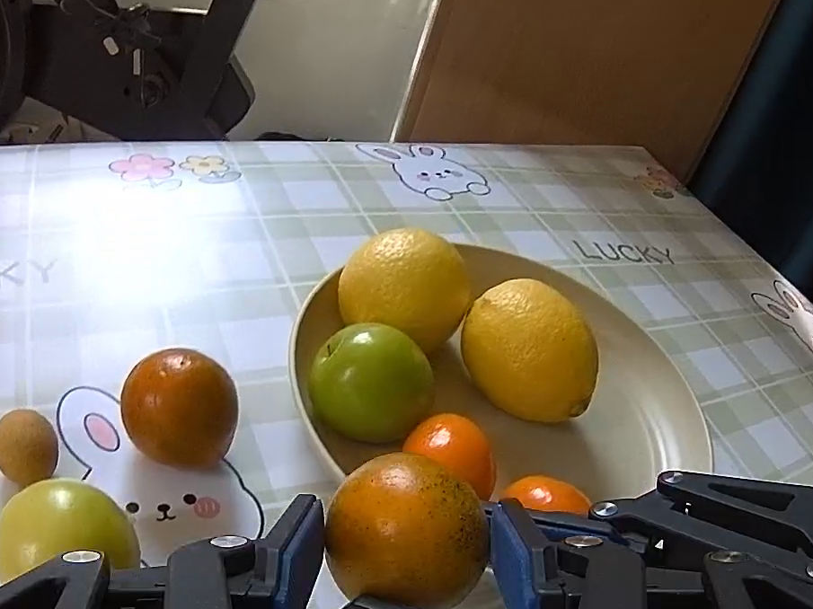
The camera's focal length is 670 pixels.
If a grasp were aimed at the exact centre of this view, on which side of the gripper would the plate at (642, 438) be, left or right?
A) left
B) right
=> B
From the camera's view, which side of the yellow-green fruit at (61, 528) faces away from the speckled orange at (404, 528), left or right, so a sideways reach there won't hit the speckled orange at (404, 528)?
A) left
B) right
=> A
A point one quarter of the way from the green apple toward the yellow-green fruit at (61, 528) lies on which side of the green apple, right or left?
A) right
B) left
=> B
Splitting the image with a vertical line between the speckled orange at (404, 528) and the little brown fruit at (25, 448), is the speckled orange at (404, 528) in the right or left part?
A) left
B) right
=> B
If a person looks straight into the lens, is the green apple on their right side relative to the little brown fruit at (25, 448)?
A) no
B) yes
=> A
